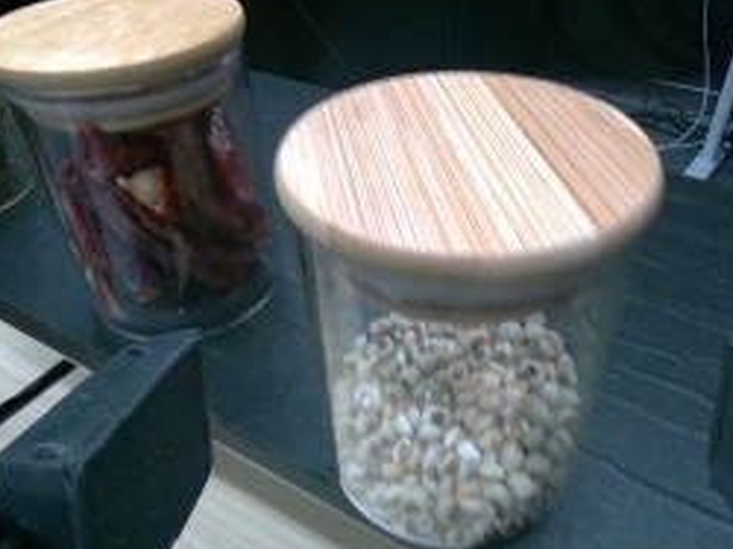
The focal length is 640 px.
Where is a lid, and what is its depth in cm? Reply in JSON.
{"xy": [467, 180], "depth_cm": 10.5}
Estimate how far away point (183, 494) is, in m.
0.09
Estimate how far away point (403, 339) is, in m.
0.11
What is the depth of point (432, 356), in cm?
10.9
